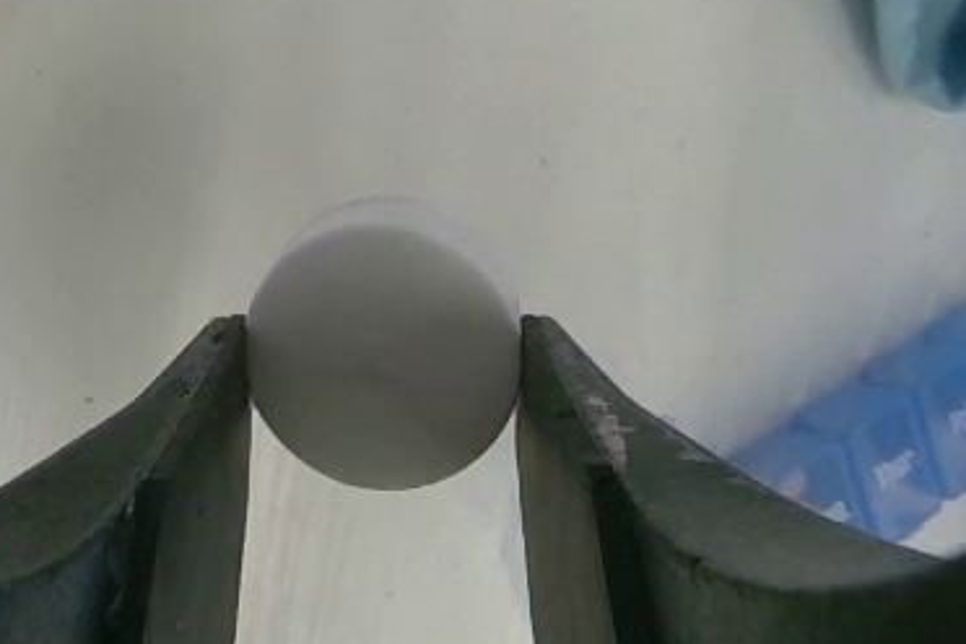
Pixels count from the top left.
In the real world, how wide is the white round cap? 3.6cm
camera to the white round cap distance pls 13.3cm
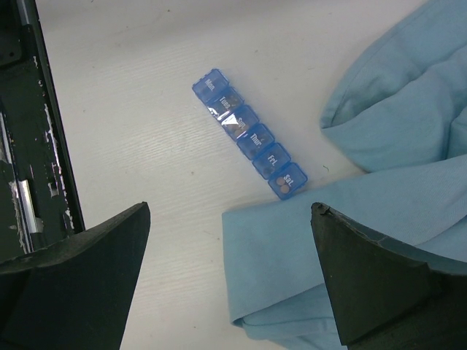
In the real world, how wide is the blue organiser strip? 3.6cm
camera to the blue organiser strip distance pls 32.6cm
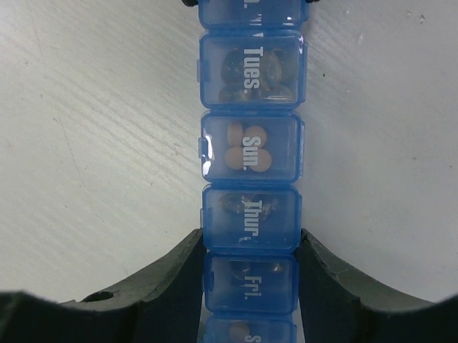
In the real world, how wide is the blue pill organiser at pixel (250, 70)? 2.7cm
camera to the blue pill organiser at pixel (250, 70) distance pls 11.8cm
